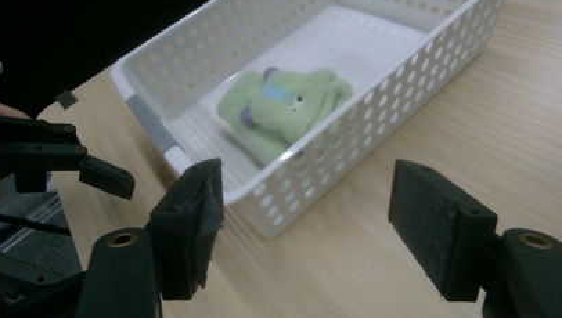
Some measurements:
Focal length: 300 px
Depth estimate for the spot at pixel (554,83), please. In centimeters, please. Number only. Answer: 24.0
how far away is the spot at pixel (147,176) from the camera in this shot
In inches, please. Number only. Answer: 11.7
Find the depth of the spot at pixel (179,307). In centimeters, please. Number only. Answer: 21.6
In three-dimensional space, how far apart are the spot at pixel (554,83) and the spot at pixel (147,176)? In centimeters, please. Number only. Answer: 36.4
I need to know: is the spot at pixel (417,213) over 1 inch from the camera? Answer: yes
